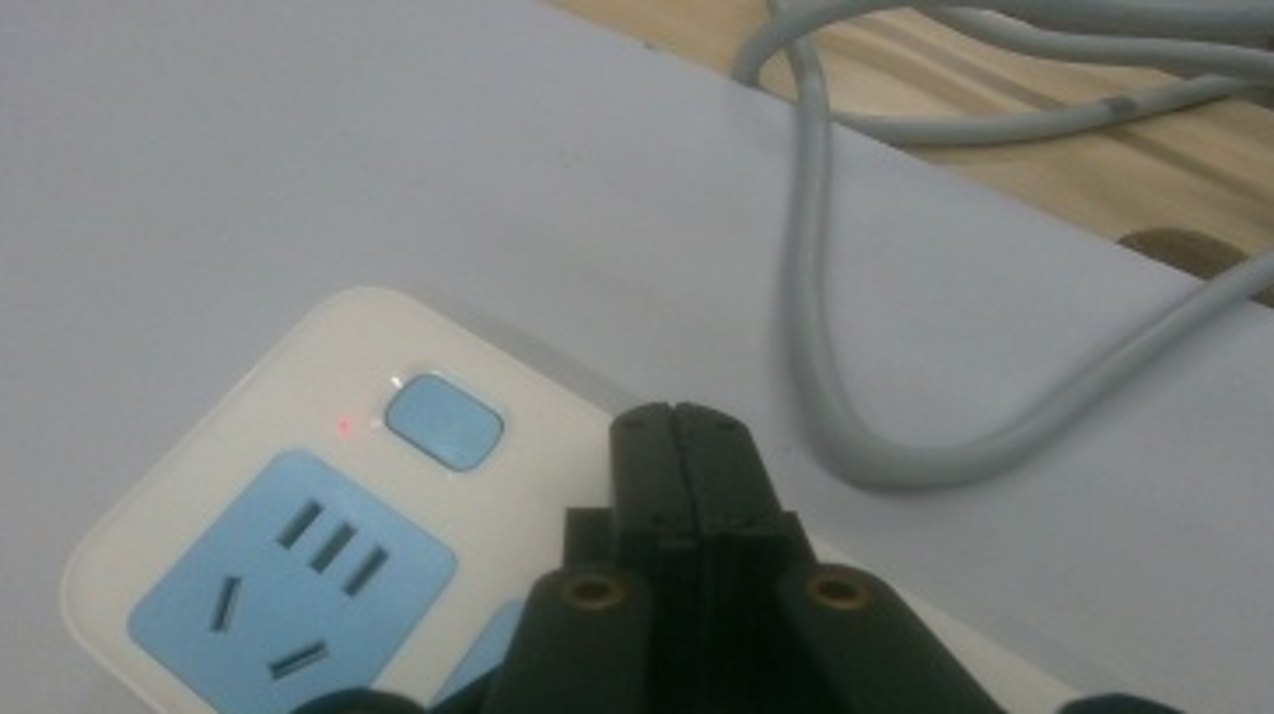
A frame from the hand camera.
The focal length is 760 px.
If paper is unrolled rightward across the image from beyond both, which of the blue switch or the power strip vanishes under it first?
the power strip

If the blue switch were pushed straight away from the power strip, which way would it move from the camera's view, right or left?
right

